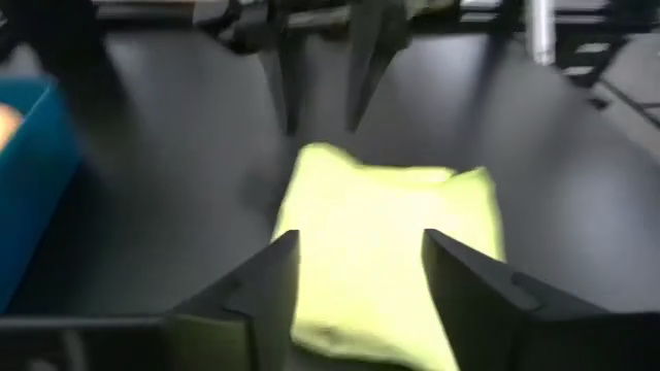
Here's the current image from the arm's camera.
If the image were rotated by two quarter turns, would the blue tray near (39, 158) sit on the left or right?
right
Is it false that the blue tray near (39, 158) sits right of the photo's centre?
yes
